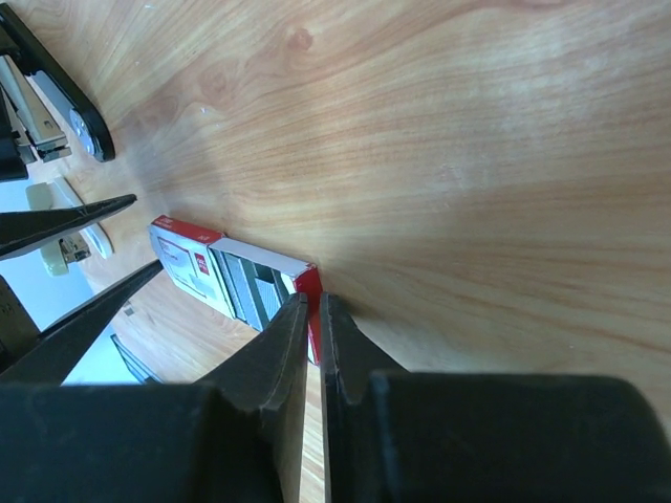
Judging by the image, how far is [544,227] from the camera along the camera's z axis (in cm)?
8.3

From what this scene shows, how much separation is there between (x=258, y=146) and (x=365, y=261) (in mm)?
51

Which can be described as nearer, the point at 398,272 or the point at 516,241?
the point at 516,241

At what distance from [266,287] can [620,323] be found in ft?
0.360

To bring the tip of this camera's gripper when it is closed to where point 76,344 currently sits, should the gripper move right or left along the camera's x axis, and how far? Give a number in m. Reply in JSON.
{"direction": "left", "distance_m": 0.104}

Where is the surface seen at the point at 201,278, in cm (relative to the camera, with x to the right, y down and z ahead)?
(-6.2, 1.2, 20.7)

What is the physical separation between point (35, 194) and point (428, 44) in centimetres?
44.3

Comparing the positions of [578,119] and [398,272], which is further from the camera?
[398,272]

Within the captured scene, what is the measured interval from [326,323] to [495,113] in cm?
6.2

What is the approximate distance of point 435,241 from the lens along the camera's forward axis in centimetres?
10.5

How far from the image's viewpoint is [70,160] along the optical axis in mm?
373

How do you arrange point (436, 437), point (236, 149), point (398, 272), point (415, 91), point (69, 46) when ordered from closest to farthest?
1. point (436, 437)
2. point (415, 91)
3. point (398, 272)
4. point (236, 149)
5. point (69, 46)

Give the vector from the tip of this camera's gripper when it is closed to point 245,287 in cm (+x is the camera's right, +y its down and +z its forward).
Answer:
(-2.2, -0.3, 2.6)

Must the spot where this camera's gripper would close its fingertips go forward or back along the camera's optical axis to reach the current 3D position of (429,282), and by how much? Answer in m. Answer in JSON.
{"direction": "back", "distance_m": 0.037}

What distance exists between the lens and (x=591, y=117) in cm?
6.9

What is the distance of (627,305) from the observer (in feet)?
0.258

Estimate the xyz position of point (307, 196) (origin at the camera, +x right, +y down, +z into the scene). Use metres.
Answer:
(-0.008, -0.016, 0.134)

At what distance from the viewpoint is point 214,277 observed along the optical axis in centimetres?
19.4

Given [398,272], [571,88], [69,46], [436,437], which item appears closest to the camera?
[436,437]

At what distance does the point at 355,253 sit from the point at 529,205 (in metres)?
0.056

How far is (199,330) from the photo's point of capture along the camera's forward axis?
301 mm

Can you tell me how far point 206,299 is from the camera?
0.705 ft

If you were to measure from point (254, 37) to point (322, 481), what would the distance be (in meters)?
0.227

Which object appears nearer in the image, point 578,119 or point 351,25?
point 578,119

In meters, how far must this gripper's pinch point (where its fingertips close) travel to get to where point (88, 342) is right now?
0.118

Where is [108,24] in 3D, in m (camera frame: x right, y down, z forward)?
(-0.097, -0.097, 0.186)

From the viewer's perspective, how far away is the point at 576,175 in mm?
75
